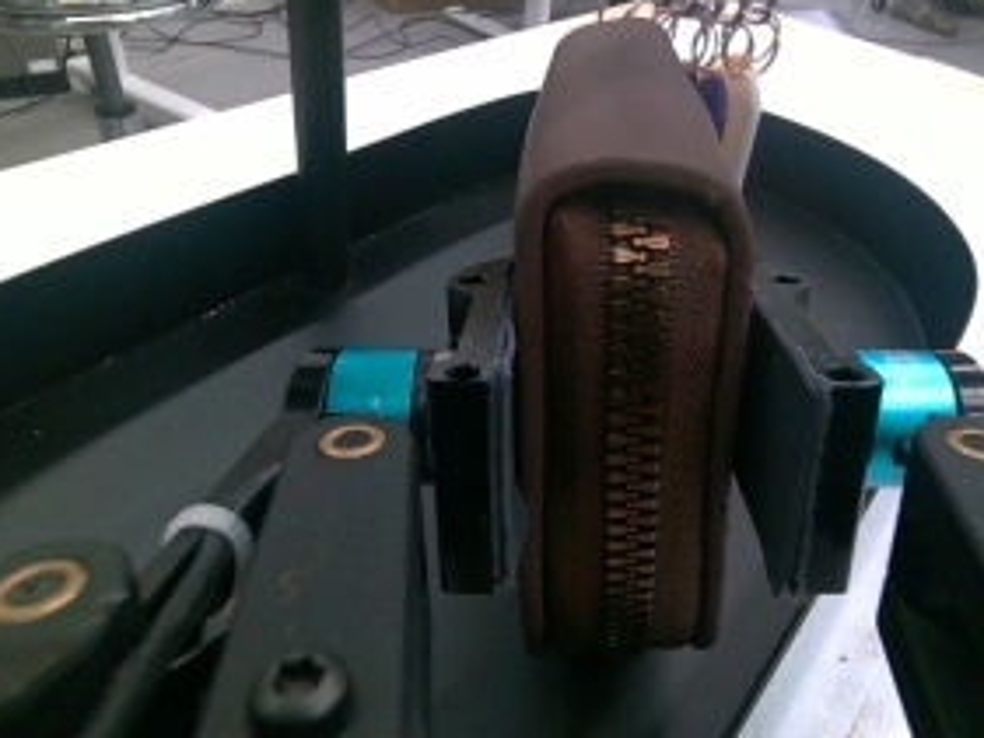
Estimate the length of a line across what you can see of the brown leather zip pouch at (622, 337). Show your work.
Actual span: about 2.5 cm
Endpoints: (520, 337), (744, 337)
Apparent span = 744 - 520 = 224 px
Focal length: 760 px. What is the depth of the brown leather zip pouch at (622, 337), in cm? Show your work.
Depth = focal length * actual span / apparent span = 760 * 2.5 / 224 = 8.5 cm
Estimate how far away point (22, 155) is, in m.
1.518
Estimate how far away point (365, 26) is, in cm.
222.9
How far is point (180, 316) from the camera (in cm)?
18.4
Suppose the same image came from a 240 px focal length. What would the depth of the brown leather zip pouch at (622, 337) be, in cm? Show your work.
Depth = focal length * actual span / apparent span = 240 * 2.5 / 224 = 2.7 cm
